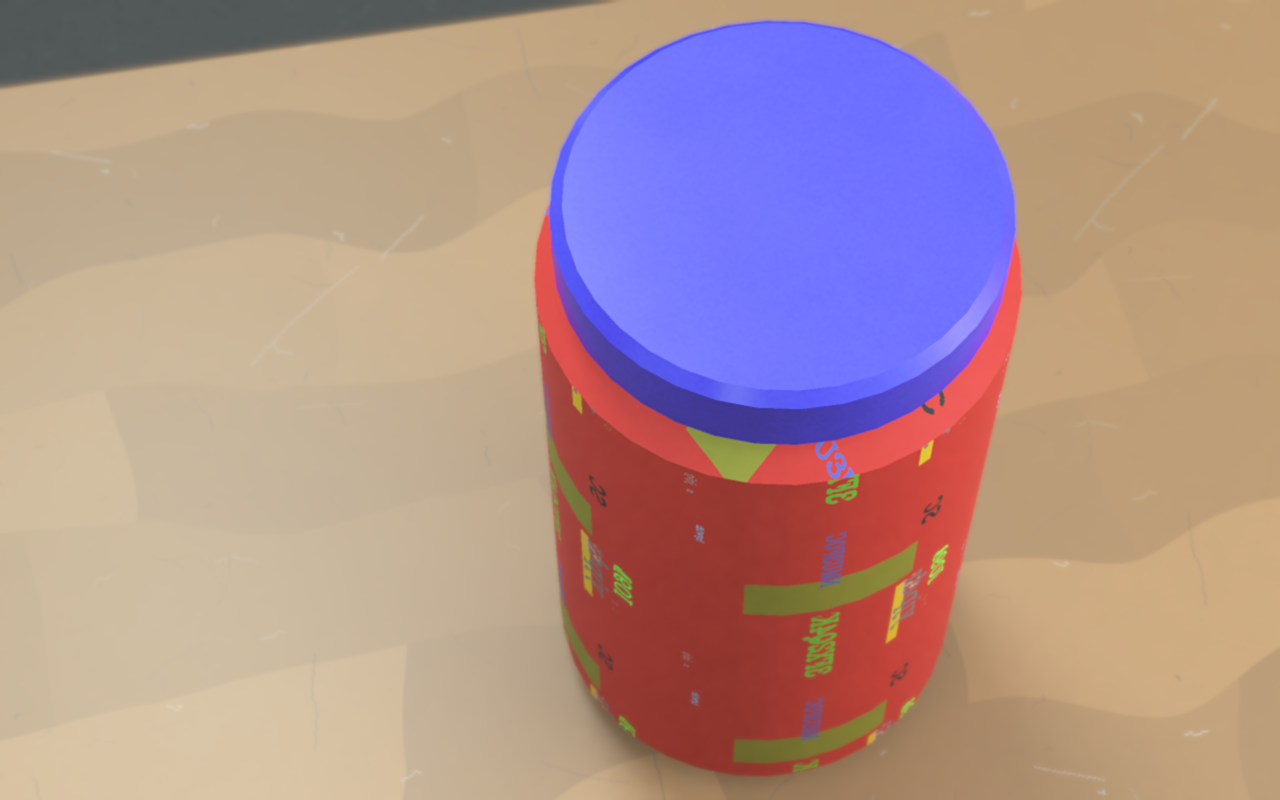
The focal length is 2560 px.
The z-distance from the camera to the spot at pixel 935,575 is 45 cm.
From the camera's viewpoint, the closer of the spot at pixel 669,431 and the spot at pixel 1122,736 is the spot at pixel 669,431.
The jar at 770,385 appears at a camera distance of 38 cm.
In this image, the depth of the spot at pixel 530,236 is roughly 56 cm.
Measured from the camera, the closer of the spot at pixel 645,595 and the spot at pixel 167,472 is the spot at pixel 645,595.
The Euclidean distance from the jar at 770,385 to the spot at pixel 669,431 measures 2 cm.
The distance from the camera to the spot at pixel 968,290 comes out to 38 cm.
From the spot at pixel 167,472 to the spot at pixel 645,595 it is 14 cm.
